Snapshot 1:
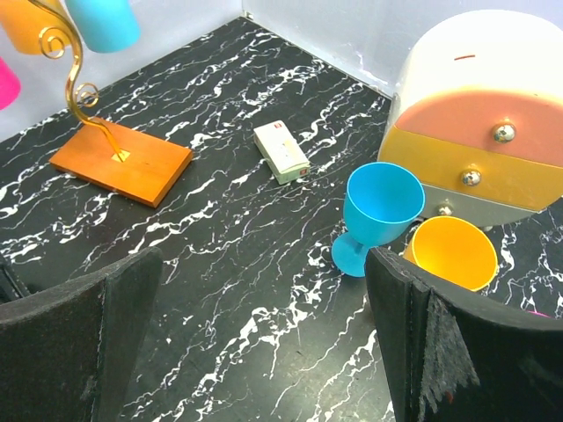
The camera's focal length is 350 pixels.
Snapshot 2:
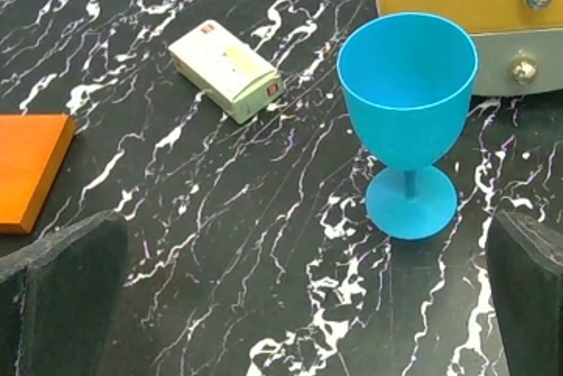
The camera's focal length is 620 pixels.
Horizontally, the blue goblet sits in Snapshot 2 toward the right.
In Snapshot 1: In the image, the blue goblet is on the right.
